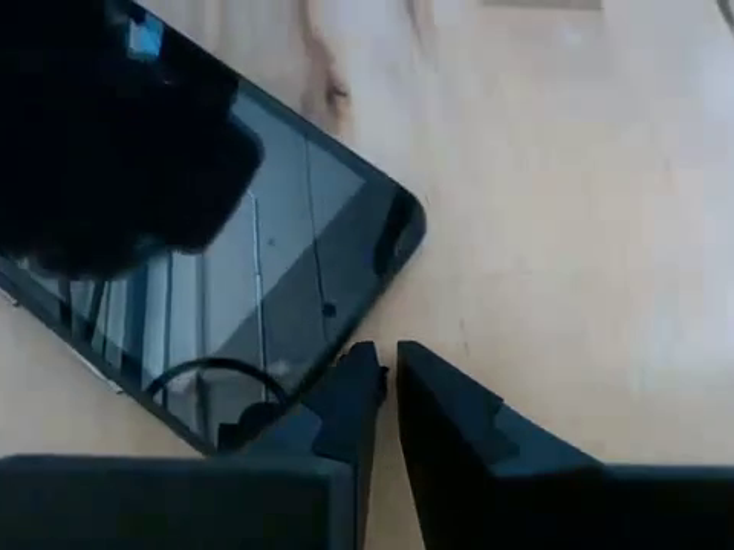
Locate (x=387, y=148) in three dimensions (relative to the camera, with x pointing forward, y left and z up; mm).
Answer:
(143, -6, 36)

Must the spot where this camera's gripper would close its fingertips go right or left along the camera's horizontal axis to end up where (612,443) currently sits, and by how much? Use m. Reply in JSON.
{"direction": "right", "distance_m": 0.054}

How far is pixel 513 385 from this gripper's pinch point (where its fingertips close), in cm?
3.4

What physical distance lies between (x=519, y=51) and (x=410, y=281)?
0.281ft

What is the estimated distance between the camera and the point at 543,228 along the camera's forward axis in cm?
13.9

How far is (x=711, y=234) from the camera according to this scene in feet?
0.47

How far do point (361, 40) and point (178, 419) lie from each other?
124mm

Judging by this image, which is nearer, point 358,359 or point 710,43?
point 358,359

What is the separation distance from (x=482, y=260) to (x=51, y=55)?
0.13 metres

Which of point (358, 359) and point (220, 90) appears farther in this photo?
point (220, 90)

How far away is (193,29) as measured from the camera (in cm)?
14.9

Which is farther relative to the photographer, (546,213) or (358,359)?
(546,213)

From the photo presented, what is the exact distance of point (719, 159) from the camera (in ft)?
0.50

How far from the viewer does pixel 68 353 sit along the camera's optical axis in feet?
0.36

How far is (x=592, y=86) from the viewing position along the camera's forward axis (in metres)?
0.16

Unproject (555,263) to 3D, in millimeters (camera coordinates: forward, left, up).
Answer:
(136, -51, 3)

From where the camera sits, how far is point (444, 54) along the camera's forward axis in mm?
156

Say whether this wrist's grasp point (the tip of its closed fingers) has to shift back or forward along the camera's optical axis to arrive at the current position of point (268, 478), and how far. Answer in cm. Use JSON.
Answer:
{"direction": "back", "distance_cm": 7.4}

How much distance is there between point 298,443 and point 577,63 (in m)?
0.15

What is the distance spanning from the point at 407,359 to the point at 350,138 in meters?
0.07

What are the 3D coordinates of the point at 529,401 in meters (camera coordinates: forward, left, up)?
(0.121, -0.039, -0.030)

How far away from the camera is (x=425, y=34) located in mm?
159

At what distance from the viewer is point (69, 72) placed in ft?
0.42

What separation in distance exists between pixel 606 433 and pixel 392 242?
6.9 cm

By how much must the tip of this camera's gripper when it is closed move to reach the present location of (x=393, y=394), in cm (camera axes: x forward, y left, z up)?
(0.5, -0.2, -0.7)
